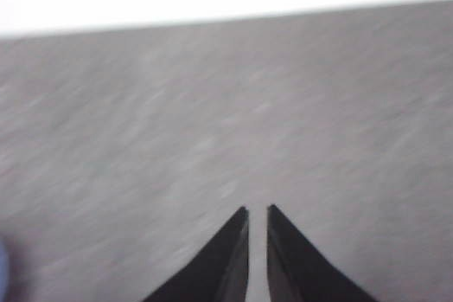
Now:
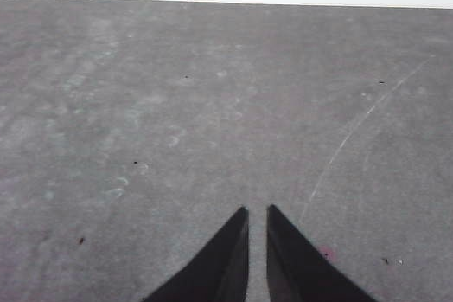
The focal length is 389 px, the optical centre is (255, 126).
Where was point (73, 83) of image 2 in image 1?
[136, 131]
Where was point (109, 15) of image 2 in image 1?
[153, 46]
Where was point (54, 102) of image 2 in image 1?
[125, 153]
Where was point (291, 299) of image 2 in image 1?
on the gripper
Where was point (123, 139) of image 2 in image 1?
[190, 189]
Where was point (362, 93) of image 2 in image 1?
[400, 119]
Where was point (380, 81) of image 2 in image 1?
[417, 102]
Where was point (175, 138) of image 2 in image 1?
[234, 184]
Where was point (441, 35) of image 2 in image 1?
out of view
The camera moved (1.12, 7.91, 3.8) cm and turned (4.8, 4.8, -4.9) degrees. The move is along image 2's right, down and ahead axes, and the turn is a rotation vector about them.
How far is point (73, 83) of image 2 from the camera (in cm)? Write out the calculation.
In image 1: (136, 131)
Lens distortion: small
Without the rotation = (136, 131) rotated by (-4.8, -4.8, 4.9) degrees = (97, 152)
Disparity in y = 152 − 83 = 69 px
Pixels from centre = 152 − 126 = 26 px
Depth = (focal length × move down − pixels from centre × move ahead) ÷ disparity = (389 × 7.91 − 26 × 3.8) ÷ 69 = (3076.99 − 98.8) ÷ 69 = 2978.19 ÷ 69 = 43.2 cm
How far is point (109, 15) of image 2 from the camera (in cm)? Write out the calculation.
In image 1: (153, 46)
Lens distortion: small
Without the rotation = (153, 46) rotated by (-4.8, -4.8, 4.9) degrees = (125, 68)
Disparity in y = 68 − 15 = 53 px
Pixels from centre = 68 − 126 = -58 px
Depth = (focal length × move down − pixels from centre × move ahead) ÷ disparity = (389 × 7.91 − (-58) × 3.8) ÷ 53 = (3076.99 − (-220.4)) ÷ 53 = 3297.39 ÷ 53 = 62.2 cm
